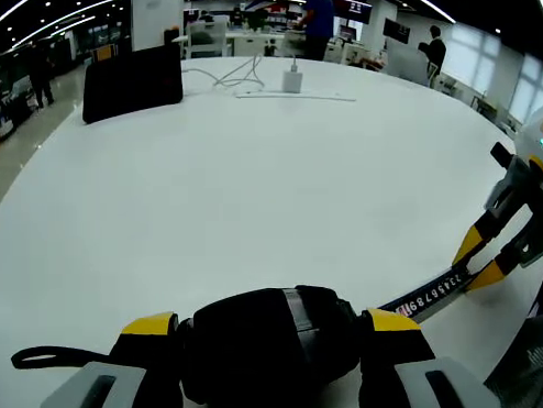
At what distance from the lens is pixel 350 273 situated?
17.9 cm

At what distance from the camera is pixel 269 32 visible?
2731 millimetres

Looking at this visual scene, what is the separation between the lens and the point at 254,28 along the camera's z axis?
8.180 feet

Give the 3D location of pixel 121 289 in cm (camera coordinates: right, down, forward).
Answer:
(-11.8, 6.7, 14.8)

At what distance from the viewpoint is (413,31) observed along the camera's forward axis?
3532 millimetres

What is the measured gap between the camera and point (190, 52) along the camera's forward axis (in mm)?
2147

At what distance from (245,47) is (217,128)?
2704 mm

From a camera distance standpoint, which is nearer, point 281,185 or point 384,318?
point 384,318

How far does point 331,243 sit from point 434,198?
182 millimetres

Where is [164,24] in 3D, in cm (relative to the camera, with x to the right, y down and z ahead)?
(-213.7, -345.0, 319.8)

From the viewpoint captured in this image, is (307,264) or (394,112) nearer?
(307,264)

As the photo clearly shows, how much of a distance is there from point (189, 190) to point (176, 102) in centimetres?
27.8

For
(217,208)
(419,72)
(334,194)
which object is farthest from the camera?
(419,72)

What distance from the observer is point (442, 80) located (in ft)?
10.181

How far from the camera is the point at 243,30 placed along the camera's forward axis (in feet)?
8.462

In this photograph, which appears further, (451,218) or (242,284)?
(451,218)

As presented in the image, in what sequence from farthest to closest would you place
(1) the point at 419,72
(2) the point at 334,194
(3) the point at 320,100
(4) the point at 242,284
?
(1) the point at 419,72
(3) the point at 320,100
(2) the point at 334,194
(4) the point at 242,284

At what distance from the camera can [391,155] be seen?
0.326m

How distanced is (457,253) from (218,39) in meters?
2.882

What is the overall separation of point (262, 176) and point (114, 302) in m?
0.194

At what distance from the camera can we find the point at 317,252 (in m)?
0.192

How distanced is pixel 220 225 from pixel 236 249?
0.029m

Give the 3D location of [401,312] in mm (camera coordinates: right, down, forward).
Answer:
(98, 83, 144)
